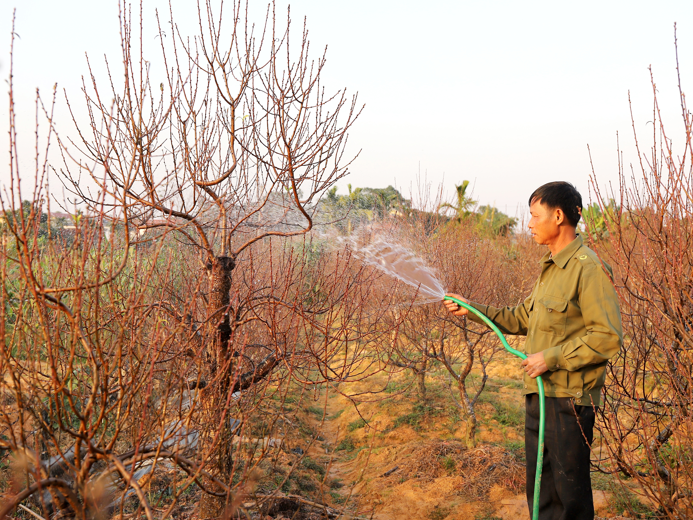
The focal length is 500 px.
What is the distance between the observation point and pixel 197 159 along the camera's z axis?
3.60m

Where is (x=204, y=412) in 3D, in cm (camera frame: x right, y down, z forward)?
(-101, 109, 359)

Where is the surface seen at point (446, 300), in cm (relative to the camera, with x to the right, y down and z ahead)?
(66, 27, 333)

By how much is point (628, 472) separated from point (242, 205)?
3.61 meters

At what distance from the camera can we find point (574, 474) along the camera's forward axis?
2702 mm

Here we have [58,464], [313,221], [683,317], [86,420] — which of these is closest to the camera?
[86,420]

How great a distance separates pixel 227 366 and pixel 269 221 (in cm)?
202

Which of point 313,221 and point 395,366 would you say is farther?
point 395,366

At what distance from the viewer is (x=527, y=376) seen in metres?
2.95

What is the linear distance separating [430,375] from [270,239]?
26.7 ft

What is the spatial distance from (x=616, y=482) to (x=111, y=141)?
20.4 feet

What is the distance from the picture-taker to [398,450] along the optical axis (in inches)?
303

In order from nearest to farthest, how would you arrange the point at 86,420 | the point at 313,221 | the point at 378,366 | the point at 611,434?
1. the point at 86,420
2. the point at 611,434
3. the point at 313,221
4. the point at 378,366

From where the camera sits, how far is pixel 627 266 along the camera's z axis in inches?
134

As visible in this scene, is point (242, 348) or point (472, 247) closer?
point (242, 348)

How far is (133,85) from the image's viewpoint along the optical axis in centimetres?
308

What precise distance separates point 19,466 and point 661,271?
3.77m

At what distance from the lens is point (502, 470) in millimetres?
6261

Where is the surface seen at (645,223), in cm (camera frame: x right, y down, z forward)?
(255, -31, 429)

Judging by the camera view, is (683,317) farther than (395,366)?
No

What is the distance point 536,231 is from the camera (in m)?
3.03

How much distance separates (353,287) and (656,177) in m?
3.76

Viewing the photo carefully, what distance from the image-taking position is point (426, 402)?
948cm
